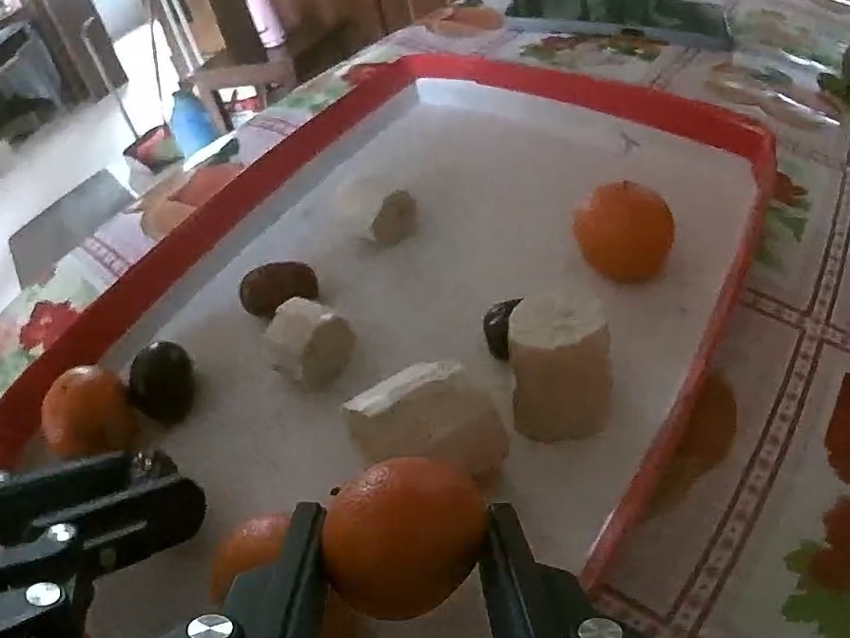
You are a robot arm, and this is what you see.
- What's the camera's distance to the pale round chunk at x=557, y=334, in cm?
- Close to 14.5 cm.
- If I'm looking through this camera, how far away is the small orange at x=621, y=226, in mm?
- 178 mm or so.
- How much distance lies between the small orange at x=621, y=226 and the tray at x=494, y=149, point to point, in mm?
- It's about 103 mm.
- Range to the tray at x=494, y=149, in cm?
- Estimated at 26.0 cm.
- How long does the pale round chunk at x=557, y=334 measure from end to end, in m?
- Roughly 0.041 m.
